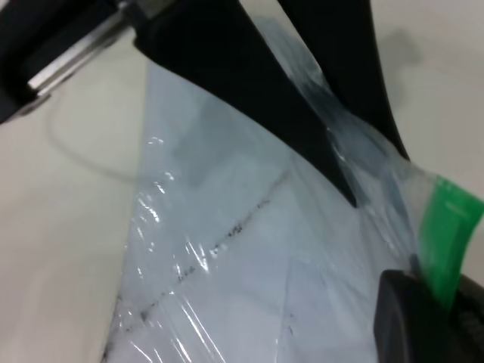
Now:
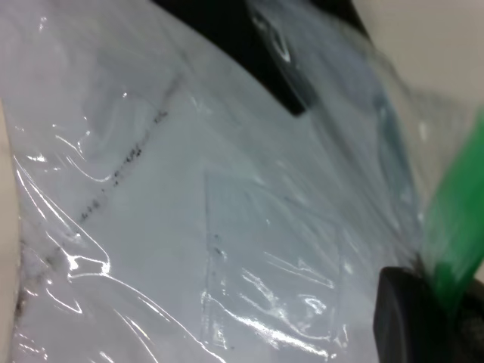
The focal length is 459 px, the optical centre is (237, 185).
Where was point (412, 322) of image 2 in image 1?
on the gripper
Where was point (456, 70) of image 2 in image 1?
out of view
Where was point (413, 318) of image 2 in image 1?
on the gripper
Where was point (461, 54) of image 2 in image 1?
out of view
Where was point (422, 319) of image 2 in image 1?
on the gripper
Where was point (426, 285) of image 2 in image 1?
on the gripper
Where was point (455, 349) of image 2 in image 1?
on the gripper
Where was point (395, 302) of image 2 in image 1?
on the gripper
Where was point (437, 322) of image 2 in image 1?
on the gripper
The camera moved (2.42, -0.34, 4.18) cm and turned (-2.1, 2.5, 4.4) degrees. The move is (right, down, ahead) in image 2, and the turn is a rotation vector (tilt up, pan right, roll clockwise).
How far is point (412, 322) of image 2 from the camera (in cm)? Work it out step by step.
Same point in image 1: it moves with the camera, so can't triangulate
Depth ≈ 10.3 cm
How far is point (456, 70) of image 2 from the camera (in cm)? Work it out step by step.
Same point in image 1: out of view, so can't triangulate
Depth ≈ 21.5 cm
